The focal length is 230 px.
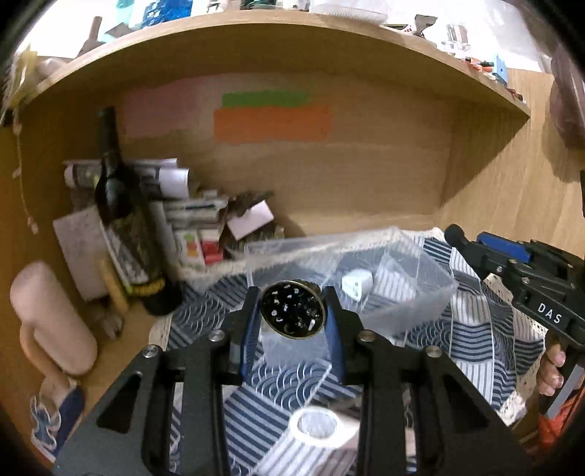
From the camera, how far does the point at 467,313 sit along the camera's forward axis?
0.262 m

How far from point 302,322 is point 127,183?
9.13 inches

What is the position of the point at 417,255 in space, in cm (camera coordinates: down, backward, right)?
(2.7, -30.0, 18.9)

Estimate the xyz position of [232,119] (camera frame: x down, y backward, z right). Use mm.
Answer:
(-195, -329, -99)

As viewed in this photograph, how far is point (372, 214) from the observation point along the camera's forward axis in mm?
465

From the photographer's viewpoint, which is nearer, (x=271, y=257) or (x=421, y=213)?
(x=271, y=257)

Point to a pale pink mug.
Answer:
[48, 319]

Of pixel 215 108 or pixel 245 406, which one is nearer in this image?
pixel 245 406

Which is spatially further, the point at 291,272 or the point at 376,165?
the point at 376,165

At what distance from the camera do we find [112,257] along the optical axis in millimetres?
247

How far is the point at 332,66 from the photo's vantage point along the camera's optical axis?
0.248 metres

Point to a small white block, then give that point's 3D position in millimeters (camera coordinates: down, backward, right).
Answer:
(357, 284), at (65, -297, 90)

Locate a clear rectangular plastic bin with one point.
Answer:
(410, 300)

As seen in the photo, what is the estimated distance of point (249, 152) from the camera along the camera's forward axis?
0.363 meters

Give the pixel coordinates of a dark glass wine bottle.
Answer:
[124, 220]

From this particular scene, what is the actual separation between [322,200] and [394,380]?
1.301 feet

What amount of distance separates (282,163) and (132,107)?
30.3 centimetres

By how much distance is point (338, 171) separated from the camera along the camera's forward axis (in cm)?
40.6

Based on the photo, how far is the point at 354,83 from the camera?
0.320 meters

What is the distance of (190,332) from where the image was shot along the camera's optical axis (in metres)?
0.250
